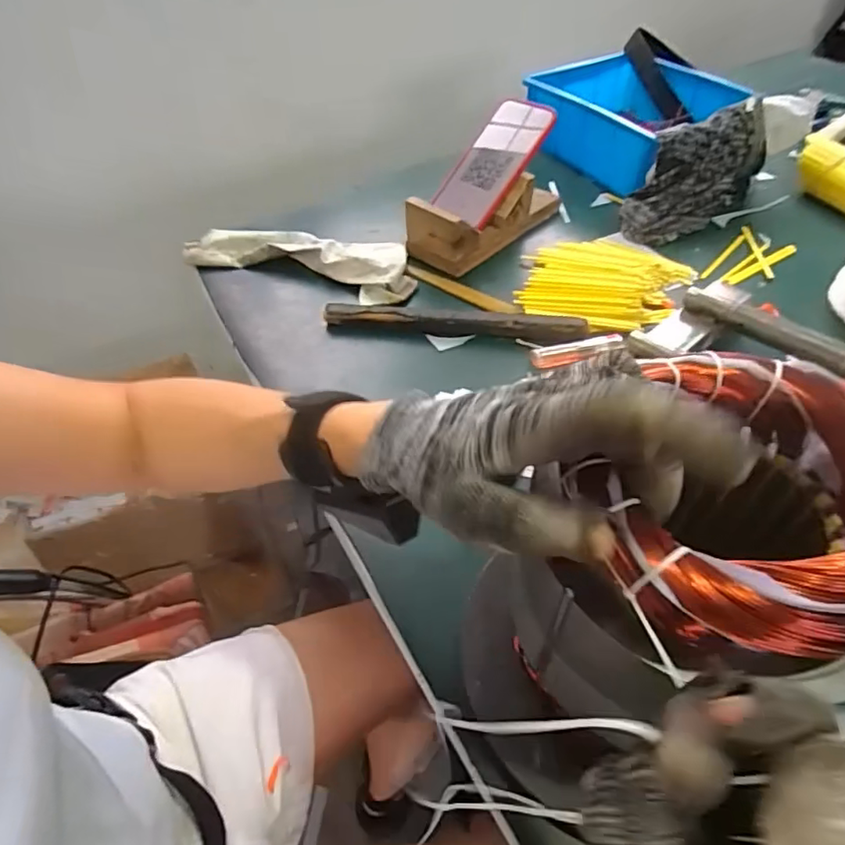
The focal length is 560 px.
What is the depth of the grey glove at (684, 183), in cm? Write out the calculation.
Opposite edges: (621, 204), (766, 148)
Actual size ≈ 18.0 cm
Size in the image = √((766 − 621)² + (204 − 148)²) = 155 px
Distance = focal length × actual size ÷ size in the image = 560 × 18.0 ÷ 155 = 65.0 cm
